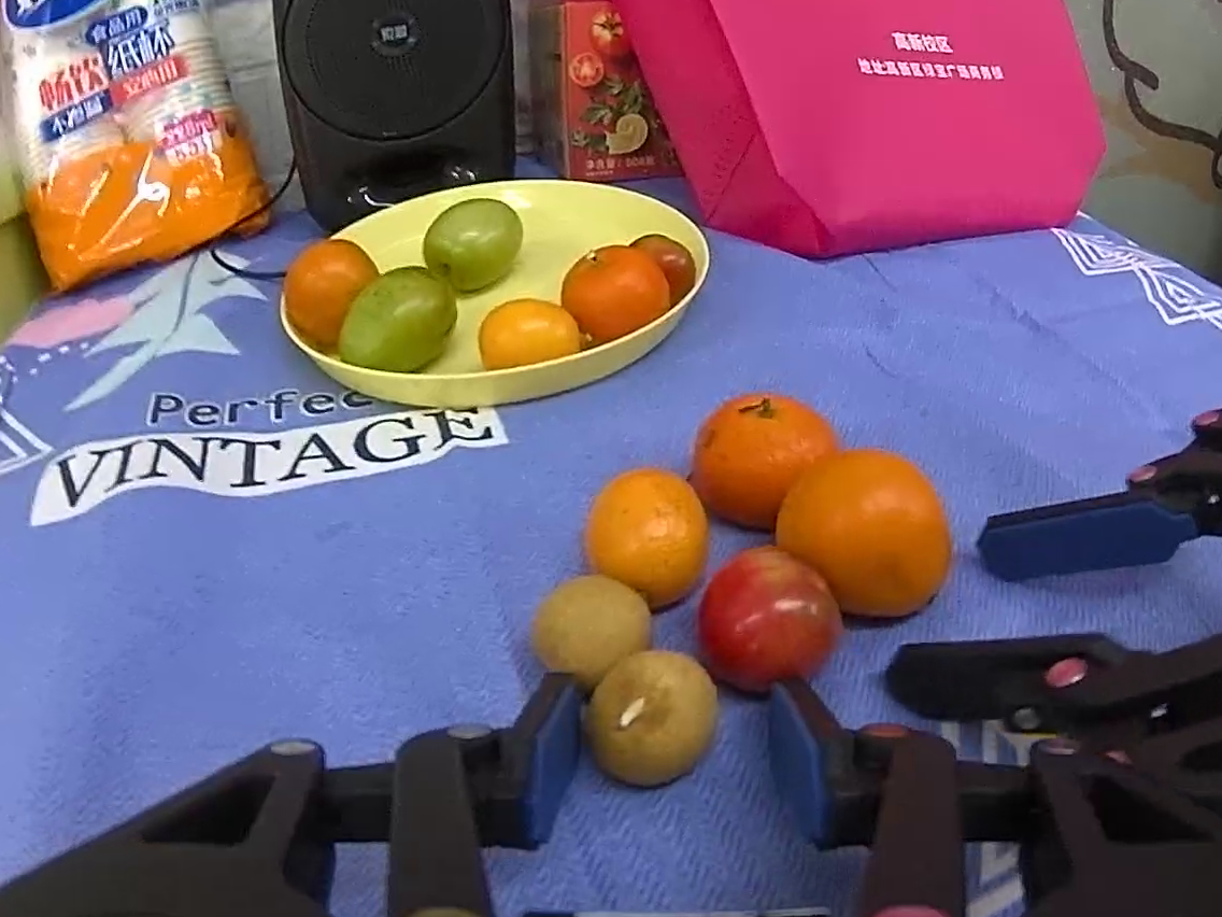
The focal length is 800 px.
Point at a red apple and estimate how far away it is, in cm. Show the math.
Position in the image: (768, 617)
Edge pixels: (697, 640), (831, 597)
Span in the image = sqrt((831 - 697)^2 + (640 - 597)^2) = 141 px
Real span ≈ 2.9 cm
Depth = focal length * real span / span in the image = 800 * 2.9 / 141 = 16.5 cm
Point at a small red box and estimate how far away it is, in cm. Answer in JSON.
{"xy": [601, 76], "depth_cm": 41.1}
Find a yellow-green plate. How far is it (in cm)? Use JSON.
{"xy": [537, 378], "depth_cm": 26.5}
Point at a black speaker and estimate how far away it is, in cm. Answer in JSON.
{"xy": [394, 23], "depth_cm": 34.0}
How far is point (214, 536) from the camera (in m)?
0.21
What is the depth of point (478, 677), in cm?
17.7
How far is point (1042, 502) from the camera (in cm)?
22.7
